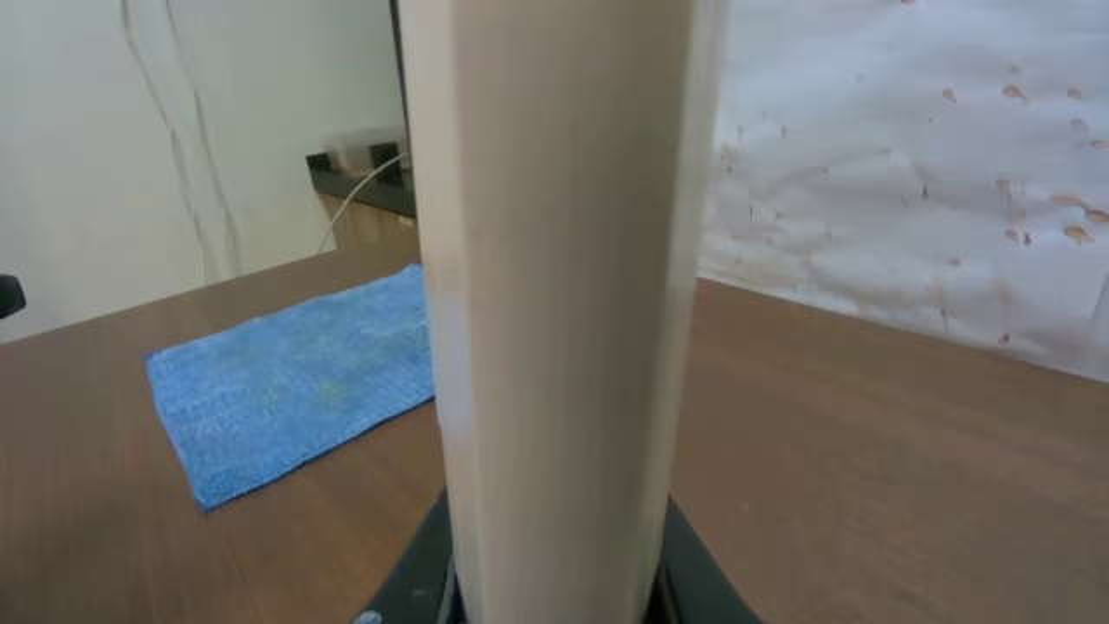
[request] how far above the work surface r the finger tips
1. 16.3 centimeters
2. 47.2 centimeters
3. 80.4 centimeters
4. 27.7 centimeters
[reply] 1
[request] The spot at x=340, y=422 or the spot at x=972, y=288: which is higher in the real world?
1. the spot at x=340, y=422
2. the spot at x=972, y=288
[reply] 2
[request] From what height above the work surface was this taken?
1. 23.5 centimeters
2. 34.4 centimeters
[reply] 1
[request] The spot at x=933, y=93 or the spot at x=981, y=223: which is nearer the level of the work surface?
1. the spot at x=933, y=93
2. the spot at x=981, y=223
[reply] 2
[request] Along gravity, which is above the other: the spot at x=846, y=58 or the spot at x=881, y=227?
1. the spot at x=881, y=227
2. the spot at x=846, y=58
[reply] 2
